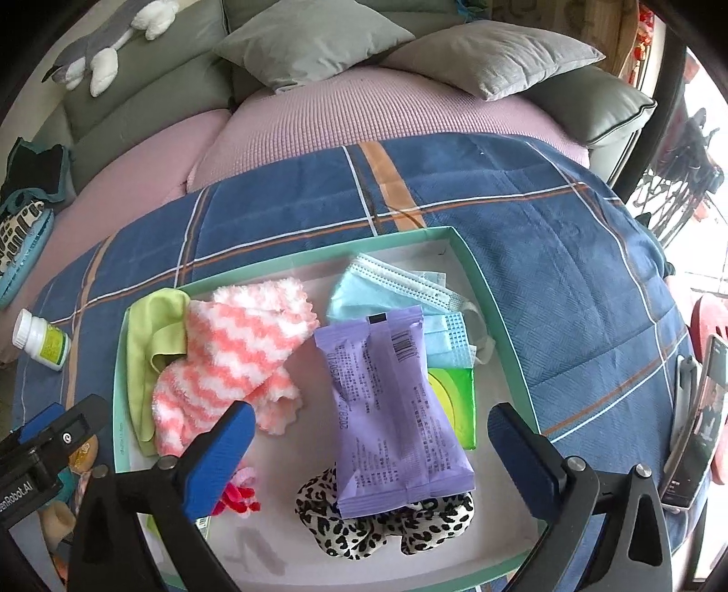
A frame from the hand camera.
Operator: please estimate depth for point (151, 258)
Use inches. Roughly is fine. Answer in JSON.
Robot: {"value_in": 10}
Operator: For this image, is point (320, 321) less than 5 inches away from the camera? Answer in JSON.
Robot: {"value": false}
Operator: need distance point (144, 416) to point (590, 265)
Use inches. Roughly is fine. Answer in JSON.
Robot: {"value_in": 15}
